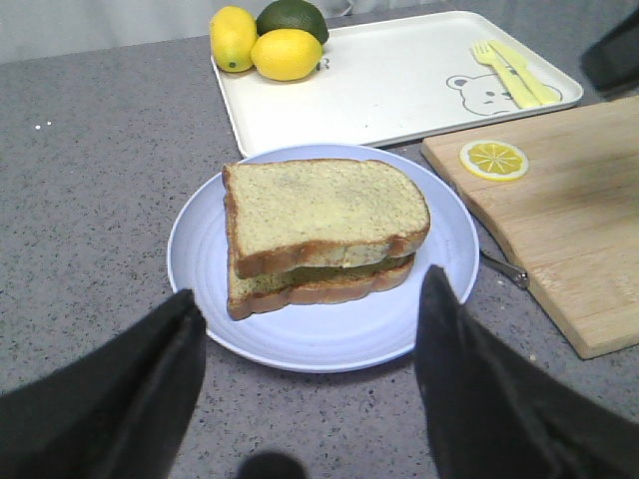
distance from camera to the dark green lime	58 cm
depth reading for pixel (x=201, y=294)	34 cm
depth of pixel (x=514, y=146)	45 cm
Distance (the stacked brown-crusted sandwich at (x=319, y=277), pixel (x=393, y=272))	5 cm
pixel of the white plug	Can't see any white plug
